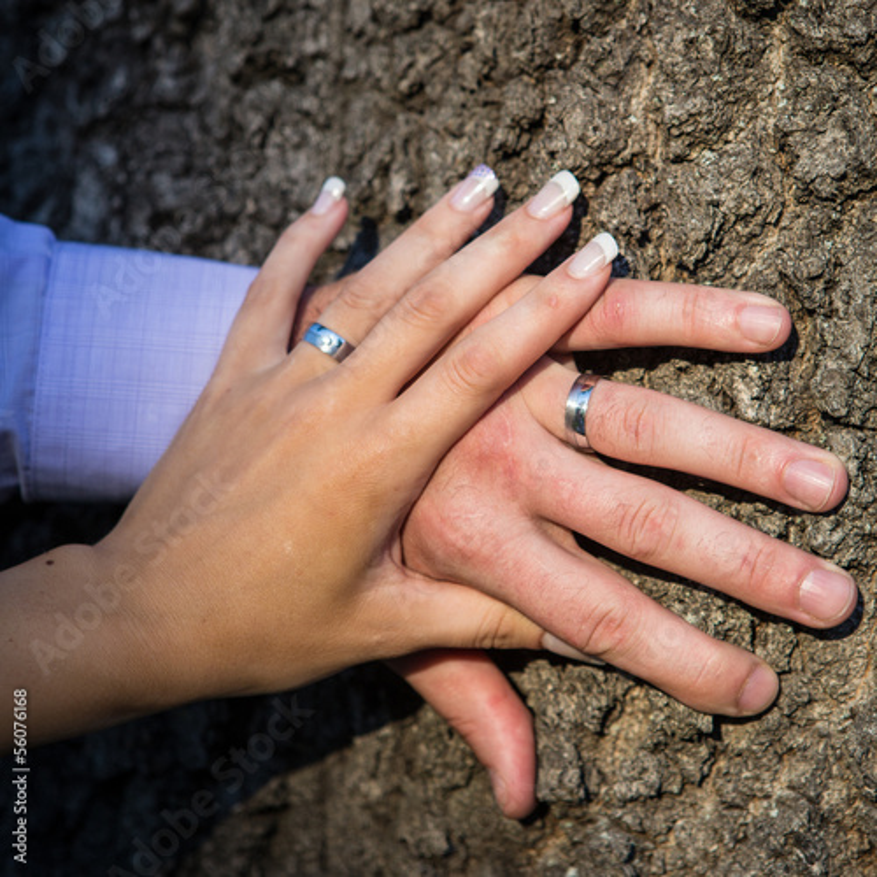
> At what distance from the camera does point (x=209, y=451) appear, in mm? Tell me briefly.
The camera's distance to point (x=209, y=451) comes out to 359 mm.
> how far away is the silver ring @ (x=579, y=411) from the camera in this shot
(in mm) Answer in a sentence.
From the lens, the silver ring @ (x=579, y=411) is about 340 mm away.
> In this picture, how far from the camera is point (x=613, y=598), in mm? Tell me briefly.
The camera's distance to point (x=613, y=598) comes out to 331 mm.
